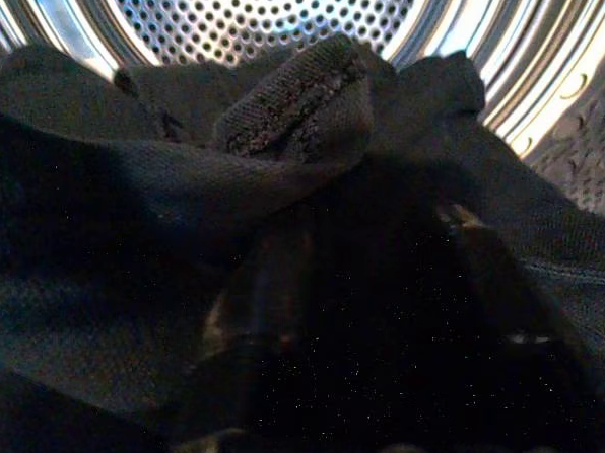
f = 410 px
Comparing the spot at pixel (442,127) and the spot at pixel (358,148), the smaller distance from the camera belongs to the spot at pixel (358,148).
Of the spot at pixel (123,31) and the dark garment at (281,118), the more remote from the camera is the spot at pixel (123,31).
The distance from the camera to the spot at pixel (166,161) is 2.6 inches.
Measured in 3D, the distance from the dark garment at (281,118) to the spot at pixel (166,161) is 0.8 inches.
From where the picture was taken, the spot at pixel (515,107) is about 15.4 inches away.
